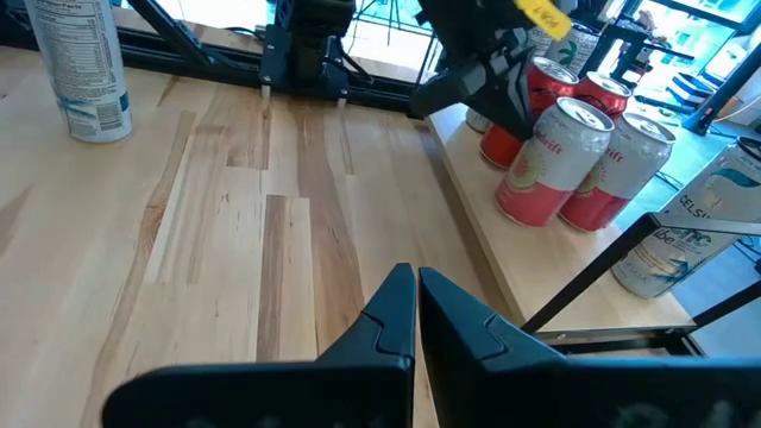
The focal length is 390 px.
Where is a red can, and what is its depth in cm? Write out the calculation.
Position in the image: (601, 90)
Edge pixels: (582, 81), (626, 106)
Apparent size = √((626 - 582)² + (106 - 81)²) = 51 px
True size ≈ 5.7 cm
Depth = focal length × true size / apparent size = 390 × 5.7 / 51 = 43.6 cm
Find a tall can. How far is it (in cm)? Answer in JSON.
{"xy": [73, 23], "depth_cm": 30.7}
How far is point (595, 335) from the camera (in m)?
0.34
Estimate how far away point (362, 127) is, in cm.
54.9
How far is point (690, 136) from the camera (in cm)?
366.7
